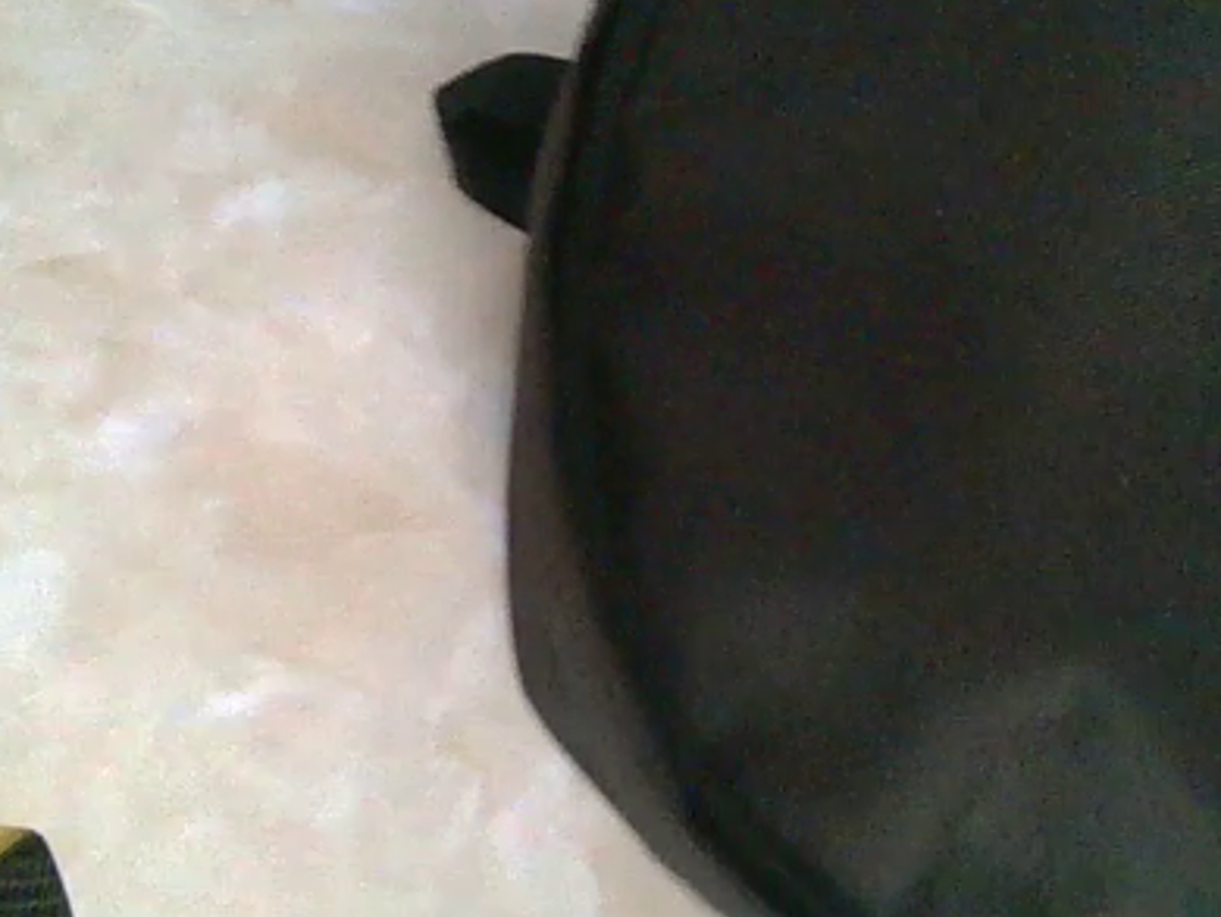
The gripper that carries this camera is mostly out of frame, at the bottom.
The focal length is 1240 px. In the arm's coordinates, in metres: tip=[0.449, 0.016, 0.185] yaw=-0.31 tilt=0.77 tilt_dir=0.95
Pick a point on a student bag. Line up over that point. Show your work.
Student bag: at (1094, 317)
Going straight down, the gripper lands at: (442, 832)
Offset right in the picture ≈ 0.078 m
Offset up in the picture ≈ 0.075 m
Picture right, in the arm's axes = (cos(yaw), sin(yaw)) = (cos(-0.31), sin(-0.31)) = (0.952, -0.305)
Picture up, in the arm's axes = (-sin(yaw), cos(yaw)) = (0.305, 0.952)
Move = offset right × picture right + offset up × picture up = 0.078 × (0.952, -0.305) + 0.075 × (0.305, 0.952) = (0.097, 0.048) m
Target = tip + move = (0.449, 0.016) + (0.097, 0.048) = (0.546, 0.064) m
Distance to move = √(0.097² + 0.048²) = 0.108 m
Already lined up (within 0.02 m)? 0.108 ≥ 0.02, so no
